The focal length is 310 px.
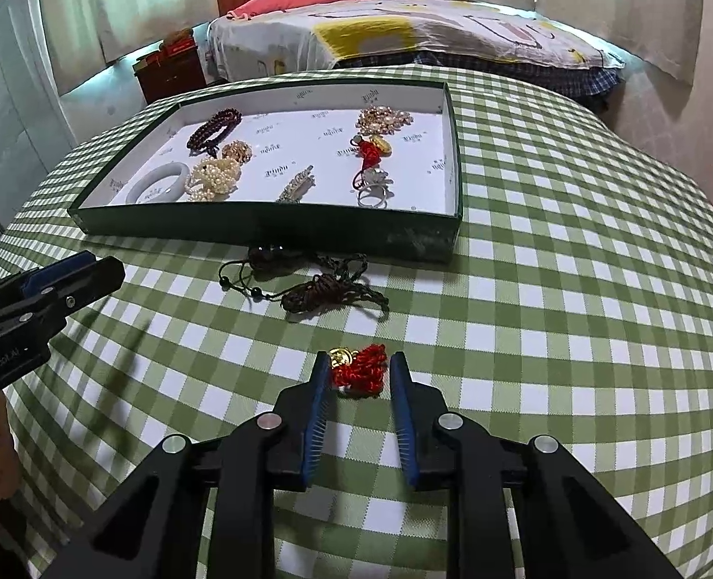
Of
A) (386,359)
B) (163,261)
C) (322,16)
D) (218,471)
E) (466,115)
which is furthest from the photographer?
(322,16)

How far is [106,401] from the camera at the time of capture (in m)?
0.13

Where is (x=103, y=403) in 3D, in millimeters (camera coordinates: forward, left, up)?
(130, 148, -68)

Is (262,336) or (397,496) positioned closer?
(397,496)

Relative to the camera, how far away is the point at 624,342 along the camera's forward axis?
0.13 metres

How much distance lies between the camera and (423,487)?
0.207 ft

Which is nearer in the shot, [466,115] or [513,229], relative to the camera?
[513,229]

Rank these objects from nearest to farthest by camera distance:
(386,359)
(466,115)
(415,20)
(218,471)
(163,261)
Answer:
1. (218,471)
2. (386,359)
3. (163,261)
4. (466,115)
5. (415,20)

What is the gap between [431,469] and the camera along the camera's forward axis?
0.208ft

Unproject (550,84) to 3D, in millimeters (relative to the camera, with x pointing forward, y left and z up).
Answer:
(750, -661, 700)

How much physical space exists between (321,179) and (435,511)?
8.56 inches

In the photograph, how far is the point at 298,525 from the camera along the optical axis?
0.10 meters

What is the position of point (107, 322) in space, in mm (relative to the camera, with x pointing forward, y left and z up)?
(163, 169, -23)

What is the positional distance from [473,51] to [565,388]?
81.4cm

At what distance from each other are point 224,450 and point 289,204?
119mm

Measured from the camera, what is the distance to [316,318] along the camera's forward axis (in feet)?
0.52

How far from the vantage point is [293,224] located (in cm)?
16.4

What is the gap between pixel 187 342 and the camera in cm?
15.3

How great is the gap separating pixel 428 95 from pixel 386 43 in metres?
0.39

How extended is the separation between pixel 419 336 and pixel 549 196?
161 millimetres

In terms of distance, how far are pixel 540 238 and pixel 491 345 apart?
0.09m

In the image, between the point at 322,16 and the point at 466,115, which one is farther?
the point at 322,16

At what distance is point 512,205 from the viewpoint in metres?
0.20
